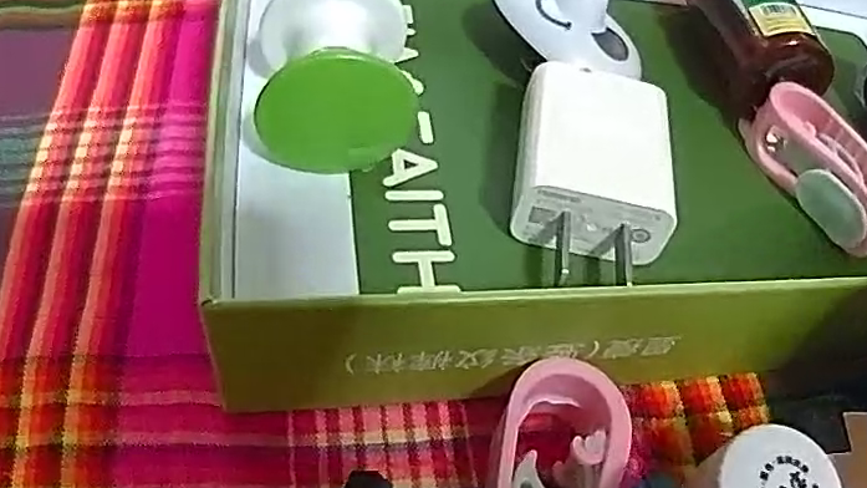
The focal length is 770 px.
The green box at (366, 310) is the target; the vertical direction the white charger needs to travel in the image is down.
toward the pink clip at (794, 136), the camera-relative depth direction for the green box at (366, 310): farther
The green box at (366, 310) lies, in relation to the white charger, on the left side of it in the image.
Compared with the white charger, the pink clip sits to the right in the photo.
For the pink clip versus the green box at (366, 310) in the camera frame, the vertical direction is up.
